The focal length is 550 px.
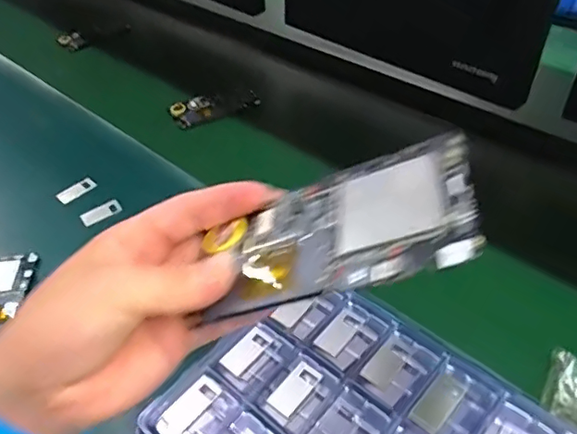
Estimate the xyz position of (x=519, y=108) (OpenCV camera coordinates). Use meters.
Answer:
(0.262, -0.123, 0.632)

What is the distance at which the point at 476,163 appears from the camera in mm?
730

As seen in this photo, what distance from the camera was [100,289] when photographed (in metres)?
0.218

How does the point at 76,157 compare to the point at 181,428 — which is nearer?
the point at 181,428

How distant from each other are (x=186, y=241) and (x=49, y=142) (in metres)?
0.491

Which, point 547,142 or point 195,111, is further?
point 195,111

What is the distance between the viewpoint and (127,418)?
0.408 meters

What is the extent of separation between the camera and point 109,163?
663 mm

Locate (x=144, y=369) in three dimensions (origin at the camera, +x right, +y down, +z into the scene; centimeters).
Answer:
(-6.2, 6.6, 23.4)

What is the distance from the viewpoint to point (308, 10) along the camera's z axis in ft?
2.698

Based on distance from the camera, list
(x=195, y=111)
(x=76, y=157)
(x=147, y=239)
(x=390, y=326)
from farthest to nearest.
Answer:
(x=195, y=111)
(x=76, y=157)
(x=390, y=326)
(x=147, y=239)

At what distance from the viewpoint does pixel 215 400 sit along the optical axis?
1.395ft

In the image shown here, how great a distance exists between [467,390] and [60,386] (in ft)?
0.998

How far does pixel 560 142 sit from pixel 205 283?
576 mm

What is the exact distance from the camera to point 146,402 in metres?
0.415

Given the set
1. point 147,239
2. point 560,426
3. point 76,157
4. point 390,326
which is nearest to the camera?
point 147,239

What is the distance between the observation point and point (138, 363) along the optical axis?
0.231m

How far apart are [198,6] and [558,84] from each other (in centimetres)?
64.4

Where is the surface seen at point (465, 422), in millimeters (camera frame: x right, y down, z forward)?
(127, 147, 397)

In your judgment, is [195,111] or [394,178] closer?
[394,178]

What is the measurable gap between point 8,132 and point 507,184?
0.647 meters

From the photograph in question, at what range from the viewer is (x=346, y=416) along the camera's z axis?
40.8cm

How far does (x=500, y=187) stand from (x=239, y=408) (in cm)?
46.7
